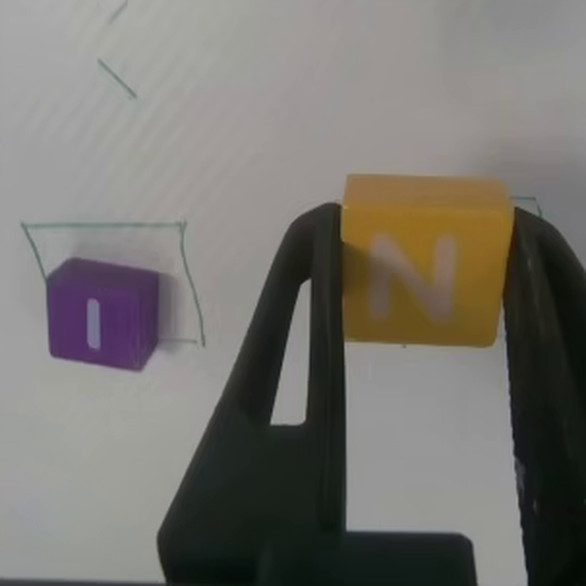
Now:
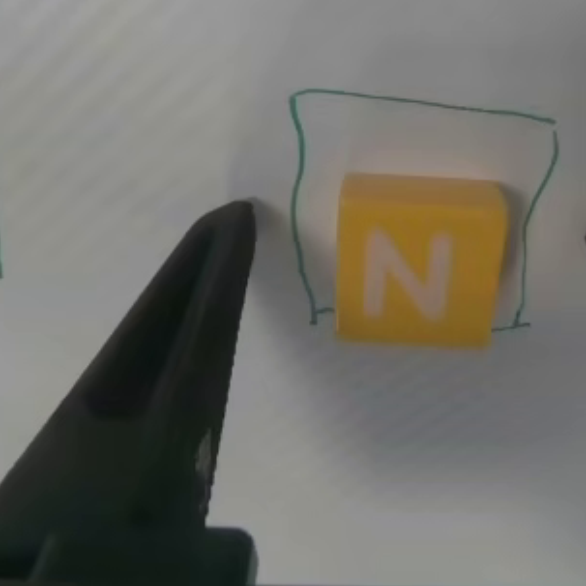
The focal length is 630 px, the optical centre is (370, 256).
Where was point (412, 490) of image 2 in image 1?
[491, 455]
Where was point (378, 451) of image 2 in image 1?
[462, 430]
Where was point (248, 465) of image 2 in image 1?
[374, 450]
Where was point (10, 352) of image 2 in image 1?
[213, 394]
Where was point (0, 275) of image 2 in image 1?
[204, 345]
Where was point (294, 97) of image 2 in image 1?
hidden
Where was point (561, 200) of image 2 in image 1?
hidden
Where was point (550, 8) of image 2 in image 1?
[522, 135]
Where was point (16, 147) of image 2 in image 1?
[209, 266]
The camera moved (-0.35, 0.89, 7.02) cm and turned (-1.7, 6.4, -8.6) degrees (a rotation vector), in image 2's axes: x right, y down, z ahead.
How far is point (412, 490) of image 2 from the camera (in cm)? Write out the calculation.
Same point in image 1: (491, 455)
Lens distortion: small
Corrected for the turn = (491, 455) rotated by (1.7, -6.4, 8.6) degrees = (390, 443)
Parallax in y = 443 - 490 = -47 px
Pixels from centre = 443 - 256 = 187 px
Depth = (focal length * move down - pixels from centre * move ahead) / parallax = (630 * 0.89 - 187 * 7.02) / (-47) = (560.7 - 1312.74) / (-47) = -752.04 / (-47) = 16.0 cm
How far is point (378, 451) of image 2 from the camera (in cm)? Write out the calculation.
Same point in image 1: (462, 430)
Lens distortion: small
Corrected for the turn = (462, 430) rotated by (1.7, -6.4, 8.6) degrees = (366, 415)
Parallax in y = 415 - 451 = -36 px
Pixels from centre = 415 - 256 = 159 px
Depth = (focal length * move down - pixels from centre * move ahead) / parallax = (630 * 0.89 - 159 * 7.02) / (-36) = (560.7 - 1116.18) / (-36) = -555.48 / (-36) = 15.4 cm
